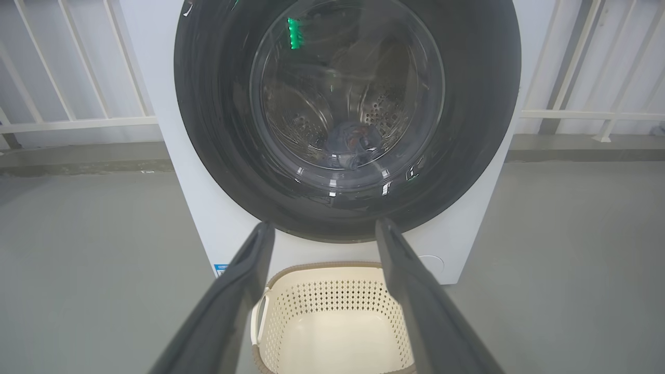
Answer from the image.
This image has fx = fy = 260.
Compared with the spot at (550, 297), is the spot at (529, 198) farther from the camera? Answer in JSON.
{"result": true}
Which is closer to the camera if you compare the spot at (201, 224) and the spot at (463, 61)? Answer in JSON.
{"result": "spot at (463, 61)"}
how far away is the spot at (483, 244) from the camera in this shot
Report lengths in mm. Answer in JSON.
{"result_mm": 738}
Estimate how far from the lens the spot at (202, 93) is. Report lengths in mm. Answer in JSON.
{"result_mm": 324}
